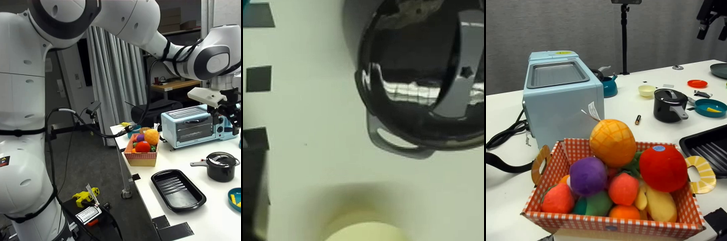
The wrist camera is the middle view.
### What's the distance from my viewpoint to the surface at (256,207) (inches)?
About 5.0 inches

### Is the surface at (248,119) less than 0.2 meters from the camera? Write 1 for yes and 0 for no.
0

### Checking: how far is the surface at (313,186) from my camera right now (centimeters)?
About 48.5 centimeters

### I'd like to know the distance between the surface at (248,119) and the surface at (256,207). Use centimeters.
About 32.3 centimeters

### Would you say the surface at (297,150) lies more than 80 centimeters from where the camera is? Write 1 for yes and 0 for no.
0

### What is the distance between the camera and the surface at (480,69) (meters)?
About 0.351 meters

